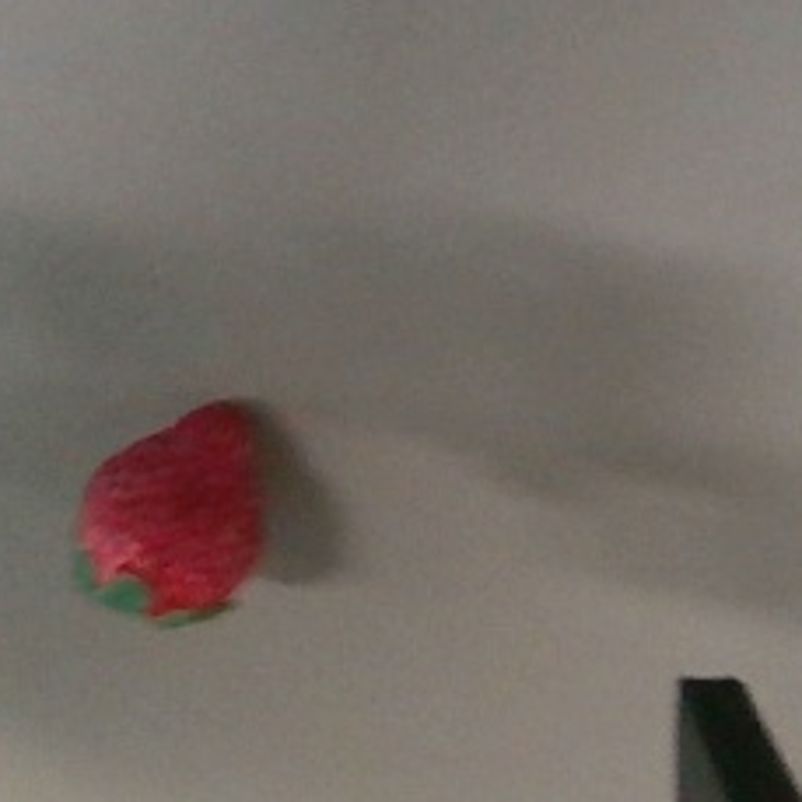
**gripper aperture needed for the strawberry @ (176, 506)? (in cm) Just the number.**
3.1

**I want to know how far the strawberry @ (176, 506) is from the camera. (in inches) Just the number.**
9.0

